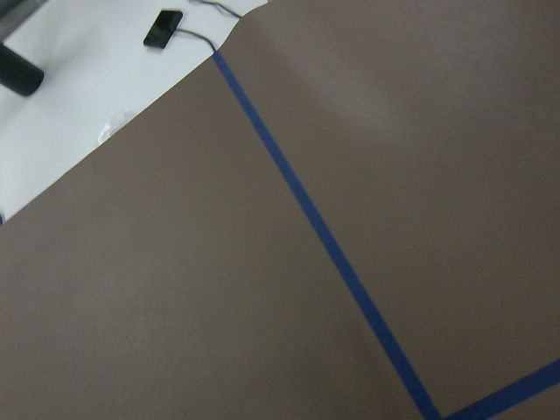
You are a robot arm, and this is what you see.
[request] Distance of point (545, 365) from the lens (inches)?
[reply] From the viewpoint of this photo, point (545, 365) is 9.0 inches away.
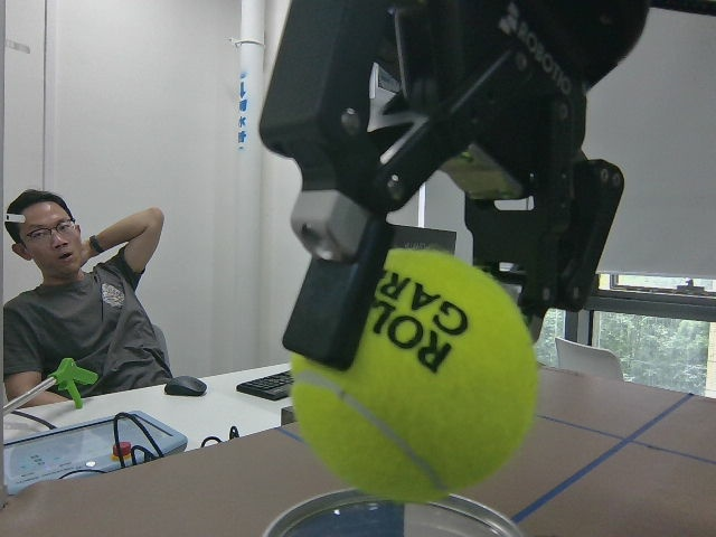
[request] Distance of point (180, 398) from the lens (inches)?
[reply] From the viewpoint of this photo, point (180, 398) is 50.5 inches away.
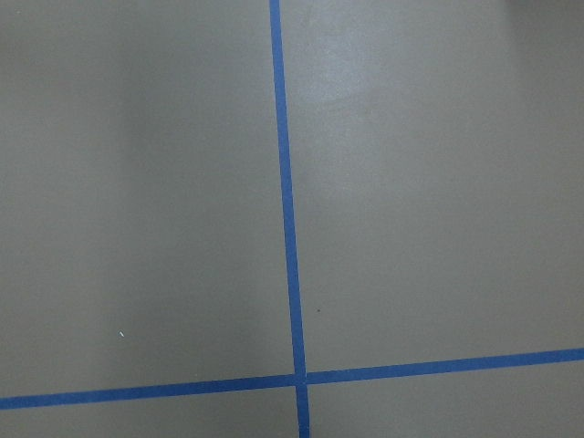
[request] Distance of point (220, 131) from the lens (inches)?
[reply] From the viewpoint of this photo, point (220, 131) is 16.1 inches away.
